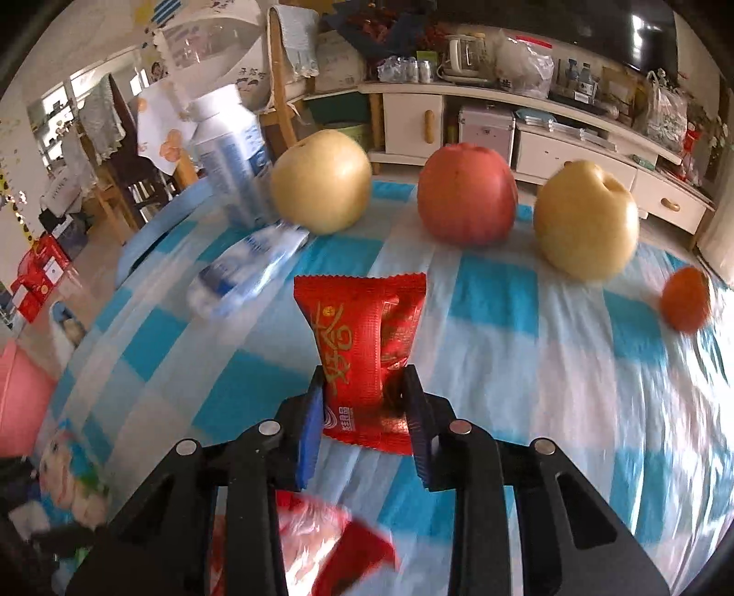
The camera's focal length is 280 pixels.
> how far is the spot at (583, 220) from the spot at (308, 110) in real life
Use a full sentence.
A straight line from the spot at (308, 110) to the spot at (583, 220) would be 141.1 cm long.
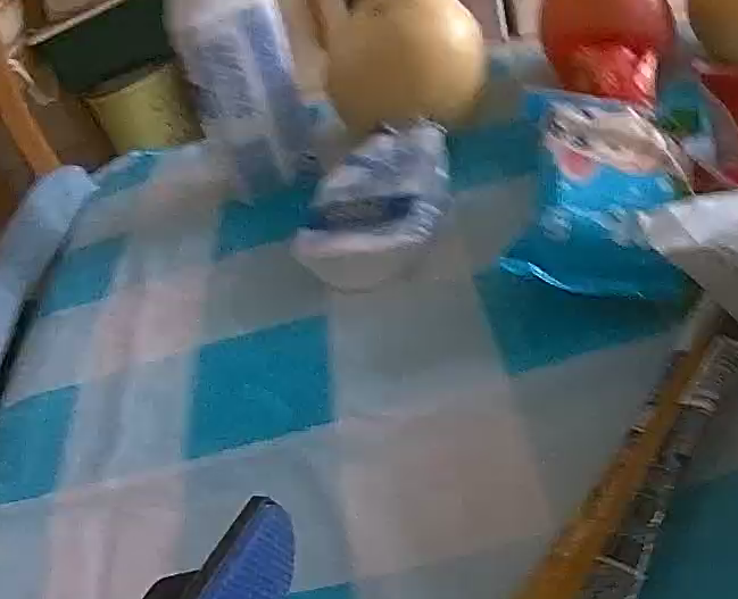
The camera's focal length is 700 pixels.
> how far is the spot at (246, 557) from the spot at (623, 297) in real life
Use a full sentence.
A straight line from the spot at (623, 297) to the spot at (246, 557) would be 16.9 cm long.
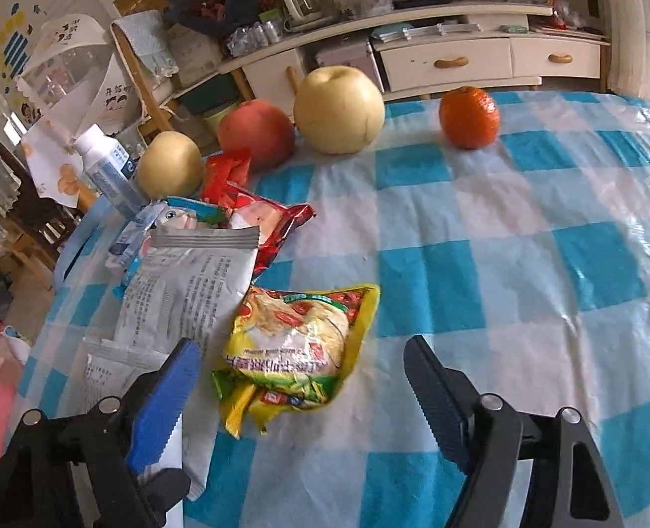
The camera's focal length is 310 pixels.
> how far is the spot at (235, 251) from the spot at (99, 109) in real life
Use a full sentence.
A straight line from the spot at (99, 109) to the spot at (235, 251) would be 127.9 cm long.
